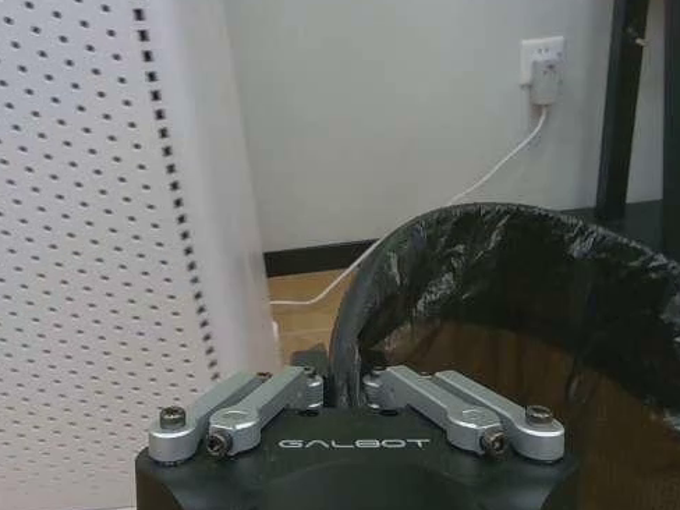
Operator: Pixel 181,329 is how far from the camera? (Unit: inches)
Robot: 17.9
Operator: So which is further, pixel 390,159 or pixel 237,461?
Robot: pixel 390,159
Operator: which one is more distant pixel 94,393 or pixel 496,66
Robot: pixel 496,66
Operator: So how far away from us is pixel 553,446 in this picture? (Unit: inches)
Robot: 4.9
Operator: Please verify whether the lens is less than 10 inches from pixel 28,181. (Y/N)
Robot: N.
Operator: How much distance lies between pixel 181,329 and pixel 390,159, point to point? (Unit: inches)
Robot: 29.0
